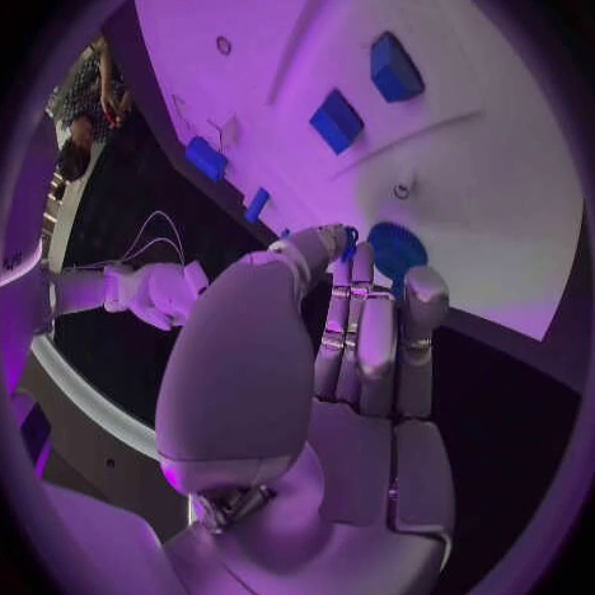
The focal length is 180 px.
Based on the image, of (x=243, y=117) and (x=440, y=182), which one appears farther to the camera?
(x=243, y=117)

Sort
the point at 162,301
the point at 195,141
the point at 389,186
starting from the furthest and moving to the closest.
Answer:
the point at 162,301 > the point at 195,141 > the point at 389,186

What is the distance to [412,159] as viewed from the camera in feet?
0.23

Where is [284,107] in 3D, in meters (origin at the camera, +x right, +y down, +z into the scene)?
(-0.009, -0.105, 0.091)

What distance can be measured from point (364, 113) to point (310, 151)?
0.190 ft

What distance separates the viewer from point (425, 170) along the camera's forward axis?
0.07m

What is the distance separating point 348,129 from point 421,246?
9.5cm

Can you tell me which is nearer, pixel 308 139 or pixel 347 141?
pixel 347 141

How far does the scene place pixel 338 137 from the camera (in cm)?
6.9

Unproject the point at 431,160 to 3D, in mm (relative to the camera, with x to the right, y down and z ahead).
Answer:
(70, -58, 63)

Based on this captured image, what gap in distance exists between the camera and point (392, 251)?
0.433ft

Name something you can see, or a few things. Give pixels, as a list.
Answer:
- board (500, 184)

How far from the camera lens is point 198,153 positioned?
0.607ft

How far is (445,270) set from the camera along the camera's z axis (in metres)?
0.11

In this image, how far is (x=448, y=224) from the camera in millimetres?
83

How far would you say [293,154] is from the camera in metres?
0.13

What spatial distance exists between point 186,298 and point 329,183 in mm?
285

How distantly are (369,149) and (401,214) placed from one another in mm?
50
